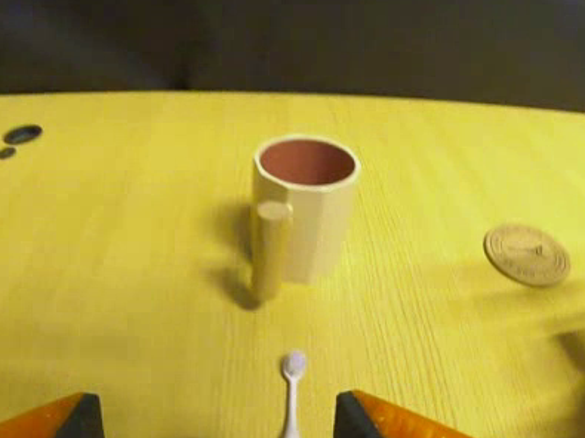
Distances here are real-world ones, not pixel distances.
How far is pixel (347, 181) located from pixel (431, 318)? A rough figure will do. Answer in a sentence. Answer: The real-world distance between pixel (347, 181) and pixel (431, 318) is approximately 14 cm.
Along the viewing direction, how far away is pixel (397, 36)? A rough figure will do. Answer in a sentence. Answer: In this image, the depth of pixel (397, 36) is roughly 57 cm.
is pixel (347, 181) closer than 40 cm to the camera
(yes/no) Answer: Yes
